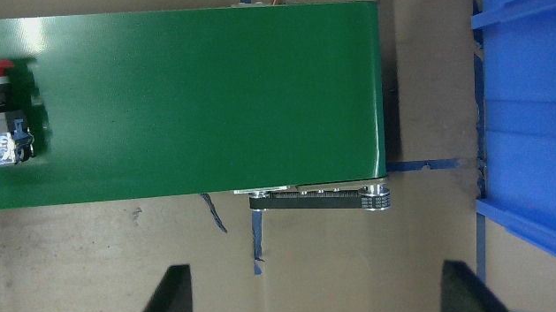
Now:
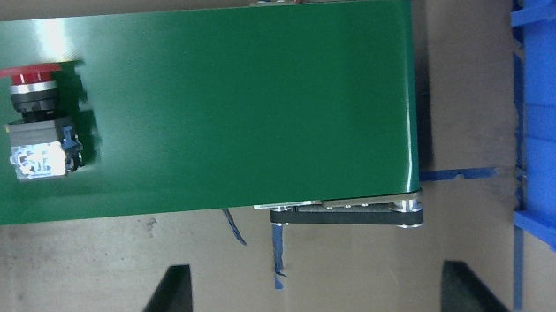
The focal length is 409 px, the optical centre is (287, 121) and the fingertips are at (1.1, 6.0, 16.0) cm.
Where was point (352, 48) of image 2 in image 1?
[324, 45]
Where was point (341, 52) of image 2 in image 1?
[314, 49]
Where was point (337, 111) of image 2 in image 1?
[310, 102]
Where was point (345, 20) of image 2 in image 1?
[318, 20]
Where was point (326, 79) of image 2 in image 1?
[300, 73]
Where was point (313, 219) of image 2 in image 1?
[289, 205]
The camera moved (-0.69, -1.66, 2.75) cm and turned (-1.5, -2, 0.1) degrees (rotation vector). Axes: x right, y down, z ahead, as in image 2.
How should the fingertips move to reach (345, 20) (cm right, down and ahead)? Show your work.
Match in image 1: (318, 20)
Lens distortion: small
Corrected for the turn = (318, 20) rotated by (1.5, 2, -0.1) degrees = (332, 8)
Shift in x = 332 - 345 = -13 px
Pixels from centre = 332 - 287 = 45 px
Depth = (focal length * move right - pixels from centre * move ahead) / shift = (409 * (-0.69) - 45 * 2.75) / (-13) = (-282.21 - 123.75) / (-13) = -405.96 / (-13) = 31.2 cm
Right of the camera = (x - centre x) * depth / focal length = (345 - 287) * 31.2 / 409 = 4.4 cm
Down from the camera = (y - centre y) * depth / focal length = (20 - 121) * 31.2 / 409 = -7.7 cm
From the fingertips = (right, down, depth) - fingertips = (4.4, -7.7, 31.2) - (1.1, 6.0, 16.0) = (3.3, -13.7, 15.2) cm
If I closed now, would that point be between the fingertips? no
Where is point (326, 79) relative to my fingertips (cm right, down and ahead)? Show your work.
Match in image 1: (300, 73)
Lens distortion: small
Corrected for the turn = (300, 73) rotated by (1.5, 2, -0.1) degrees = (314, 62)
Shift in y = 62 - 79 = -17 px
Pixels from centre = 62 - 121 = -59 px
Depth = (focal length * move down - pixels from centre * move ahead) / shift = (409 * (-1.66) - (-59) * 2.75) / (-17) = (-678.94 - (-162.25)) / (-17) = -516.69 / (-17) = 30.4 cm
Right of the camera = (x - centre x) * depth / focal length = (326 - 287) * 30.4 / 409 = 2.9 cm
Down from the camera = (y - centre y) * depth / focal length = (79 - 121) * 30.4 / 409 = -3.1 cm
From the fingertips = (right, down, depth) - fingertips = (2.9, -3.1, 30.4) - (1.1, 6.0, 16.0) = (1.8, -9.1, 14.4) cm
If I closed now, would that point be between the fingertips? no
